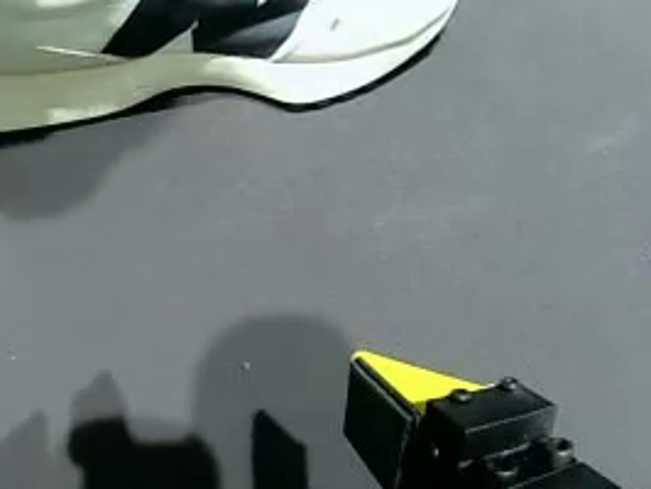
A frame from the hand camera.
From where the picture was taken, point column 507, row 257 is about 25.9 centimeters away.
The distance from the camera to point column 130, row 321 comes out to 20.5 centimeters.
Point column 59, row 228 has a depth from the camera of 21.1 centimeters.
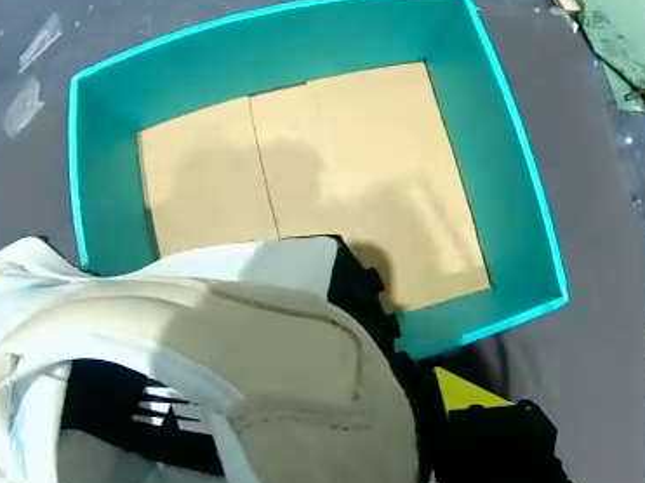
From where the picture was taken, point column 359, row 106 is about 39.0 centimeters away.
The distance from the camera to point column 272, row 179 comes out to 38.7 centimeters.
Point column 164, row 40 has a depth from the camera of 25.9 centimeters.
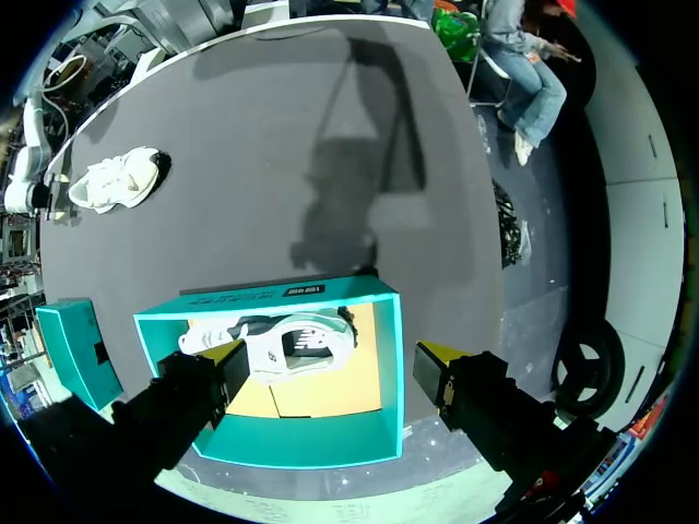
From where the picture was taken, point column 339, row 264 is about 38.0 centimeters away.
The distance from the camera to point column 449, row 163 comes out to 37.5 centimeters.
Point column 504, row 111 has a depth from the camera of 109.6 centimeters.
